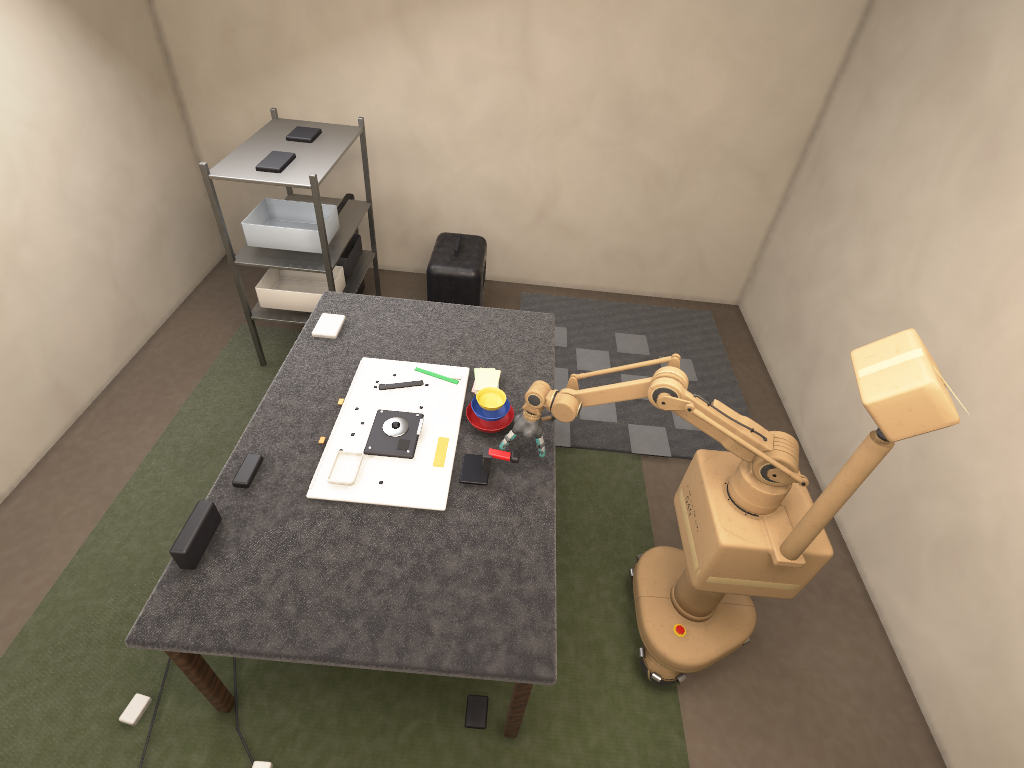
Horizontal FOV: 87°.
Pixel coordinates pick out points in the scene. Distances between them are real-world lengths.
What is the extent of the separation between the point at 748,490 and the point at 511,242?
9.343 ft

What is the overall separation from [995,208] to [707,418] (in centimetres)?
159.8

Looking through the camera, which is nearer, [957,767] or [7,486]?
[957,767]

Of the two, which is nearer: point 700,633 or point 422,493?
point 422,493

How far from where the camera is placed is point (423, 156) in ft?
11.744

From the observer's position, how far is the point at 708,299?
13.781ft

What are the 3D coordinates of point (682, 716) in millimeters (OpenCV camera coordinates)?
(647, 1262, 2043)

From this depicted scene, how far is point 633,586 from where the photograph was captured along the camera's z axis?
2.207m

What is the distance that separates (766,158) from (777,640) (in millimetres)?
2850

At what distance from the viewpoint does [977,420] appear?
200.5cm

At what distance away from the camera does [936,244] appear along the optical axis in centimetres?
228.4

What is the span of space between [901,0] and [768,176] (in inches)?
41.64

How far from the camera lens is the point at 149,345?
3.320 metres

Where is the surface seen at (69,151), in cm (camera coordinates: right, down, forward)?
(-217.1, -114.0, 264.1)

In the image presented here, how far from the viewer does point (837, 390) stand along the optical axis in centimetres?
286.2

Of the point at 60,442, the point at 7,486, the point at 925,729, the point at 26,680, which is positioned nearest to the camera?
the point at 26,680

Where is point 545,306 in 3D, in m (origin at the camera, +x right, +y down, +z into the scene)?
(0.246, -0.568, 3.949)

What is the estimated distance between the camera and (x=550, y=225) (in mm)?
3859

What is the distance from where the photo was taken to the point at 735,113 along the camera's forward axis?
3.301 m

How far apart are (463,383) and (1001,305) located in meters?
2.014

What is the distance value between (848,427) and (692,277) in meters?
1.721

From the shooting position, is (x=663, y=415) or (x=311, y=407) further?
(x=663, y=415)

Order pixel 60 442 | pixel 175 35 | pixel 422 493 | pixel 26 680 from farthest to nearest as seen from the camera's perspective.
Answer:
pixel 175 35
pixel 60 442
pixel 26 680
pixel 422 493
